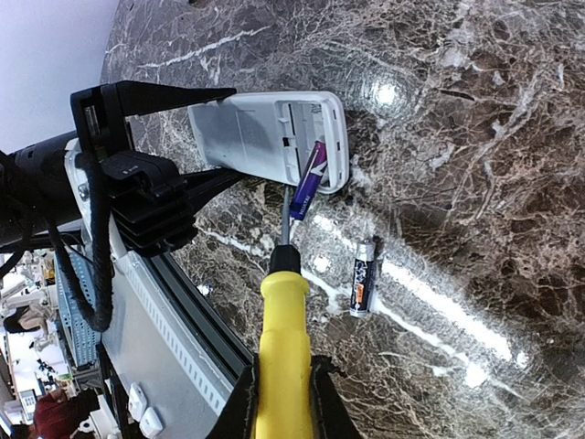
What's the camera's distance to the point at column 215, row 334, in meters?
0.280 m
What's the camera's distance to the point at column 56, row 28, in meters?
0.448 m
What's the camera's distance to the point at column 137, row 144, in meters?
0.383 m
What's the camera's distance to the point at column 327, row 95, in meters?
0.144 m
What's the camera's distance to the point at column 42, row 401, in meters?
1.781 m
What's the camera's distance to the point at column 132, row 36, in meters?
0.406 m
